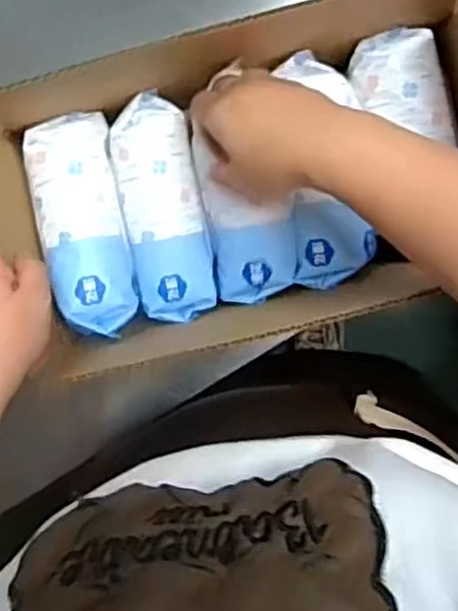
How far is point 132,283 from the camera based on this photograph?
54.0 cm

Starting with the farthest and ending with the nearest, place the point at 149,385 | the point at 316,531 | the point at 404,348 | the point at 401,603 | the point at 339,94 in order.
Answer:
the point at 404,348, the point at 149,385, the point at 339,94, the point at 316,531, the point at 401,603

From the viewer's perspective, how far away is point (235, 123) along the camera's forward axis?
1.412ft

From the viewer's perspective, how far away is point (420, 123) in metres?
0.524

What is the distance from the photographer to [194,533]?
276mm

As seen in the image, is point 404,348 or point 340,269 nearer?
point 340,269

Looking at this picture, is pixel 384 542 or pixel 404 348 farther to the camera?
pixel 404 348

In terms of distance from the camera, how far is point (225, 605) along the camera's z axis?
248 millimetres

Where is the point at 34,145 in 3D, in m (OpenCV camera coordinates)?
(-0.141, -0.116, 0.522)

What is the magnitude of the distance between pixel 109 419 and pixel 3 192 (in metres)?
0.216

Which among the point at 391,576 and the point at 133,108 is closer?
the point at 391,576

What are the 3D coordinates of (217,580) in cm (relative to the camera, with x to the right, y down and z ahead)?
(-0.4, 9.5, 25.4)

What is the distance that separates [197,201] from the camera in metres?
0.539

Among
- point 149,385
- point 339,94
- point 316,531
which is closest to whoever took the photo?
point 316,531

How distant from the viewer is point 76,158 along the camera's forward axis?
1.700ft

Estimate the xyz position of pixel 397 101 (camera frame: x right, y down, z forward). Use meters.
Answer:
(0.120, -0.146, 0.525)

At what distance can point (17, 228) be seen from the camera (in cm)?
52.5

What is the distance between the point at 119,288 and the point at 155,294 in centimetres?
2.9

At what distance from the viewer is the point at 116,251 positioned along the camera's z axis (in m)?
0.530

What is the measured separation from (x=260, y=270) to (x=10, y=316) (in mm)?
193

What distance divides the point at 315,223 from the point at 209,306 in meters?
0.100

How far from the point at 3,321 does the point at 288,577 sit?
0.239 m

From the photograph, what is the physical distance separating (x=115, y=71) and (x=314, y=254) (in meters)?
0.215
